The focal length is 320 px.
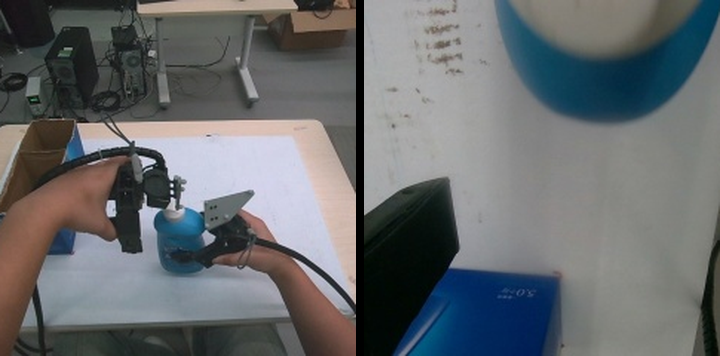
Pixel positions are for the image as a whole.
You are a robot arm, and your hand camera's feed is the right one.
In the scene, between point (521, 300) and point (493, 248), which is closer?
point (521, 300)

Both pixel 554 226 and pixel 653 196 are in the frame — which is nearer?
pixel 653 196

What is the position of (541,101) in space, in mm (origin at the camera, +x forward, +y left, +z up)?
(269, 0, 63)

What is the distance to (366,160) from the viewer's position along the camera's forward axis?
322mm

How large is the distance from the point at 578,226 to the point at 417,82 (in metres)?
0.187

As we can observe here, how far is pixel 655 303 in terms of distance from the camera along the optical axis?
1.026 ft

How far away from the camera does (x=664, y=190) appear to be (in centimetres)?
27.2

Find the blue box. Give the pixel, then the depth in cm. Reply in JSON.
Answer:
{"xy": [489, 312], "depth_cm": 28.2}

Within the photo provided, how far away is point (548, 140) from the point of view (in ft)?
0.915

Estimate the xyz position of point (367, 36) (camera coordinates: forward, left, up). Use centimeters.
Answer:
(28.1, 14.1, 11.6)

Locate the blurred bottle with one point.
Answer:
[607,67]

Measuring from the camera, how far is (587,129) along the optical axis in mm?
269

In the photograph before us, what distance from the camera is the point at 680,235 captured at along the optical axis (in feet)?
0.929

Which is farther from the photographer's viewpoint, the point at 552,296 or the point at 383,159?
the point at 383,159

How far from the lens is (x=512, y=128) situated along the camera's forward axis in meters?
0.282

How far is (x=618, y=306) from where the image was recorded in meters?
0.322

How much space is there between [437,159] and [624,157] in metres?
0.169

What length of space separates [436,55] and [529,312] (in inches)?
8.99

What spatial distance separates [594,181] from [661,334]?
0.184 metres
